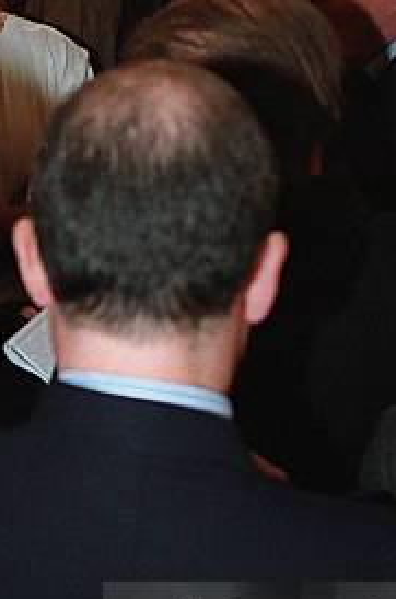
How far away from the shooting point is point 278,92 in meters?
1.40

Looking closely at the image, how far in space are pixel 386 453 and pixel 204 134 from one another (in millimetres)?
348

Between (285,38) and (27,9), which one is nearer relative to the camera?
(285,38)

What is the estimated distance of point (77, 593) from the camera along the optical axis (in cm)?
90

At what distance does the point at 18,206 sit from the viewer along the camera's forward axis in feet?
8.09

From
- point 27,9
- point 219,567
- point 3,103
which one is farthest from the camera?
point 27,9

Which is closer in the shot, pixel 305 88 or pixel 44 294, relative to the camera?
pixel 44 294

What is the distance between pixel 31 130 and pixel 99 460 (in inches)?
67.5

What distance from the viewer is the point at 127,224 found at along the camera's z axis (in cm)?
92

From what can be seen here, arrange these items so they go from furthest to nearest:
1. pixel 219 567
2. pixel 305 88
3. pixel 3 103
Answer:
pixel 3 103
pixel 305 88
pixel 219 567

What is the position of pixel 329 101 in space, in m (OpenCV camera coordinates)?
(0.13, -0.19, 1.42)

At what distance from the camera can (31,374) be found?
1.48m

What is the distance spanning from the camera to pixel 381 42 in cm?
216

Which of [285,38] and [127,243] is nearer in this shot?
[127,243]

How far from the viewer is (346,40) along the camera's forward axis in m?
2.17

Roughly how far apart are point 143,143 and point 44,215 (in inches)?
3.3

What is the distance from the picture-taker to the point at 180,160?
923 mm

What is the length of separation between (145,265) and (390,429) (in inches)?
13.2

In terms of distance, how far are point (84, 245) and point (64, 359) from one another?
0.08 meters

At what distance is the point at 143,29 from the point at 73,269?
630 millimetres

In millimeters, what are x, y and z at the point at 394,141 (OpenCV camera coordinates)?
(278, -222, 2016)

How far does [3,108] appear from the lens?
8.34 feet

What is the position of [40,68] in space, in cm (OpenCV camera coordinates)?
(-28, -41, 259)
